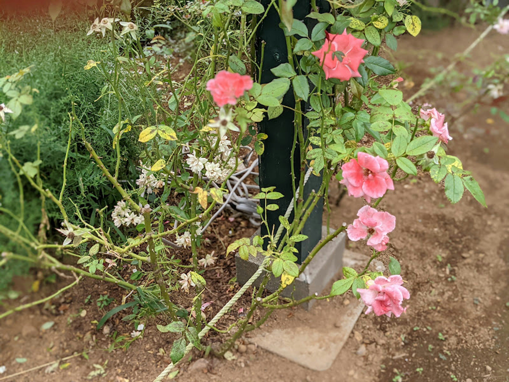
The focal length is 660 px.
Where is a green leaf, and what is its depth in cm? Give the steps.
Pixel: (114, 312)
Endpoints: (95, 327), (135, 301)
Size in the image = sqrt((135 - 95)^2 + (327 - 301)^2) = 48 px
True size: about 8.5 cm
Depth = focal length * true size / size in the image = 660 * 8.5 / 48 = 116.9 cm
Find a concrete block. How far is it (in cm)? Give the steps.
Pixel: (309, 275)
Endpoints: (237, 281), (342, 263)
Size in the image = sqrt((342 - 237)^2 + (281 - 263)^2) = 107 px
True size: about 21.8 cm
Depth = focal length * true size / size in the image = 660 * 21.8 / 107 = 134.5 cm
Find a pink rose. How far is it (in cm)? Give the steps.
Pixel: (346, 59)
Endpoints: (339, 79), (345, 29)
Size in the image = sqrt((345 - 339)^2 + (79 - 29)^2) = 50 px
True size: about 7.3 cm
Depth = focal length * true size / size in the image = 660 * 7.3 / 50 = 96.4 cm
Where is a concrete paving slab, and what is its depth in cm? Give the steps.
Pixel: (315, 335)
Endpoints: (282, 356), (382, 266)
Size in the image = sqrt((382 - 282)^2 + (356 - 266)^2) = 135 px
True size: about 27.1 cm
Depth = focal length * true size / size in the image = 660 * 27.1 / 135 = 132.5 cm
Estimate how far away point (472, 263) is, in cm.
156.8
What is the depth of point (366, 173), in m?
0.96
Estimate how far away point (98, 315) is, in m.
1.22
